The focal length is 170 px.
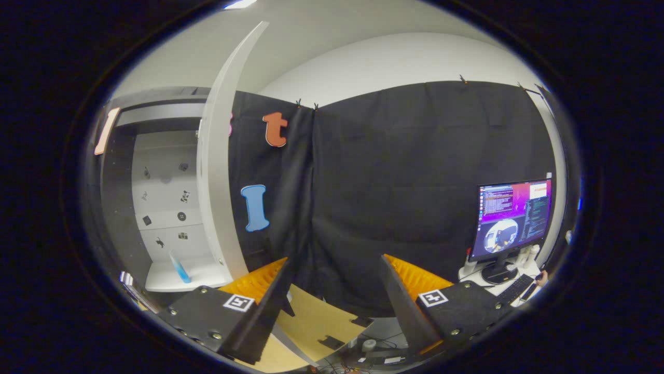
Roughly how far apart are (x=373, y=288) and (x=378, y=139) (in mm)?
1094

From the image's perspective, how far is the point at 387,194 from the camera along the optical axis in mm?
912

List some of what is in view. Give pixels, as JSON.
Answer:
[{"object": "door", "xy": [220, 171]}, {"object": "white desk", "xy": [531, 270]}, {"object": "tan worktop", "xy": [311, 322]}, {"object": "lit monitor", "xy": [511, 218]}]

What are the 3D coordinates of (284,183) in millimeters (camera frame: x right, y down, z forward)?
(-358, -85, 1129)

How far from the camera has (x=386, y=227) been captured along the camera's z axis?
92.0 centimetres

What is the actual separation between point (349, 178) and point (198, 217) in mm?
863

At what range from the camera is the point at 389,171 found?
89.7cm

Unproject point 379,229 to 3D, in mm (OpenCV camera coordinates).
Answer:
(251, 235, 943)

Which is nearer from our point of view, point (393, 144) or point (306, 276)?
point (393, 144)

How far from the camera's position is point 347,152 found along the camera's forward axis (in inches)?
42.03

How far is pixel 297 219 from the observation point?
1211 mm

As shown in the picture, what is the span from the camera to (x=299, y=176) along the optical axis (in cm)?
117.9

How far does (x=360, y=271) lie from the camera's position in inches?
40.47

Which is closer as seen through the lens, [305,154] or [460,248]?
[460,248]

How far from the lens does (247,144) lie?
2.908 feet

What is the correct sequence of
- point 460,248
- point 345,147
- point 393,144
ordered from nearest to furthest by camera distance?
point 460,248 → point 393,144 → point 345,147

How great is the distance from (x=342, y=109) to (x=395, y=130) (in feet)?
1.533

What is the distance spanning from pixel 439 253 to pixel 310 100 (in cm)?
171.0
